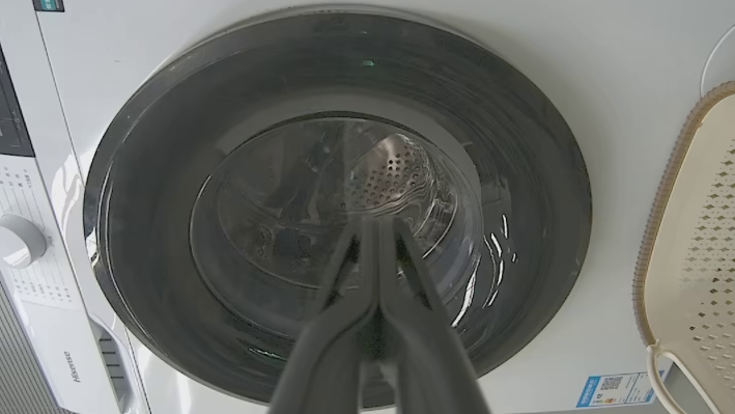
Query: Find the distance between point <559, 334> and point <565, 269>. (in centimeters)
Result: Somewhere around 13.4 cm.
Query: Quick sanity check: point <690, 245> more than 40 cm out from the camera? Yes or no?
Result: yes
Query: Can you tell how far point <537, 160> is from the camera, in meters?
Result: Its depth is about 0.435 m.
